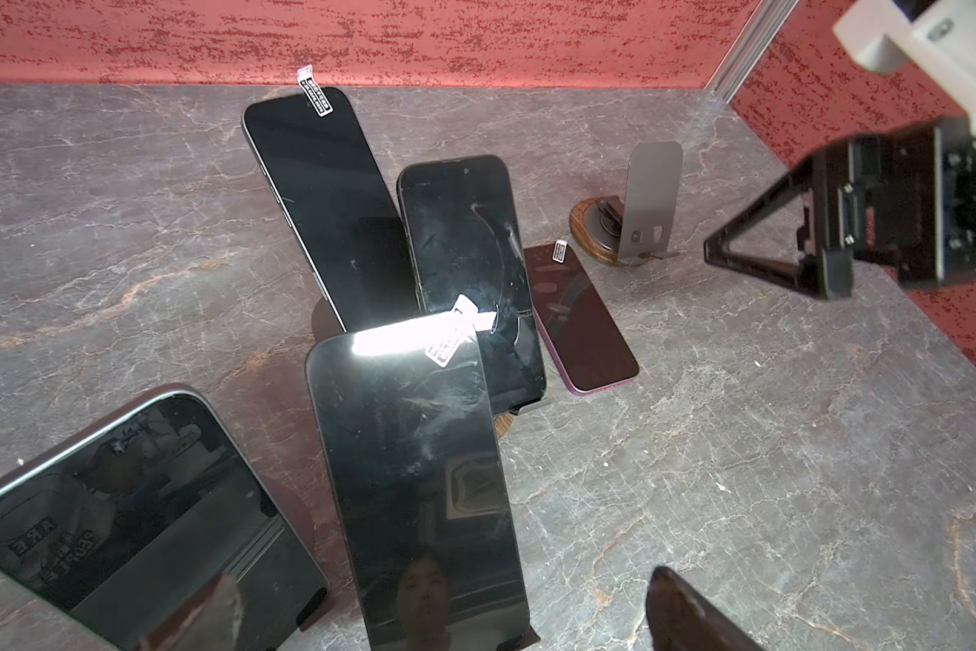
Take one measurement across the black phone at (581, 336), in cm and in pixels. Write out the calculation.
Real size: about 14.6 cm
Edges: (533, 247), (608, 387)
Apparent size = sqrt((608 - 533)^2 + (387 - 247)^2) = 159 px
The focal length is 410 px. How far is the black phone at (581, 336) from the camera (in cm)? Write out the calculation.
Depth = focal length * real size / apparent size = 410 * 14.6 / 159 = 37.6 cm
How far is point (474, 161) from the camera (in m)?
0.243
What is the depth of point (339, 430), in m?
0.160
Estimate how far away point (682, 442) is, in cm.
33.3
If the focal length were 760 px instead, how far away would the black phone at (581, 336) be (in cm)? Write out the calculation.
Depth = focal length * real size / apparent size = 760 * 14.6 / 159 = 69.8 cm
